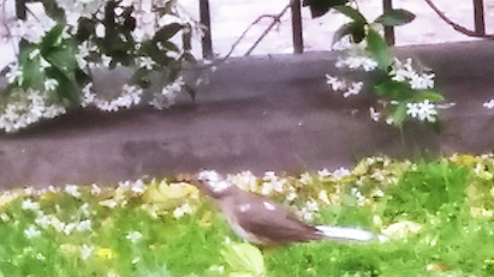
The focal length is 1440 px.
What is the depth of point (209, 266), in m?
2.041
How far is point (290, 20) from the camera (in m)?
2.044
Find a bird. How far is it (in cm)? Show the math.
Location: (269, 217)
Edge pixels: (194, 181), (376, 240)
Span in the image = sqrt((376 - 194)^2 + (240 - 181)^2) = 191 px
True span: about 27.3 cm
Depth = focal length * true span / span in the image = 1440 * 27.3 / 191 = 205.8 cm
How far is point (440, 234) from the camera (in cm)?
205.7
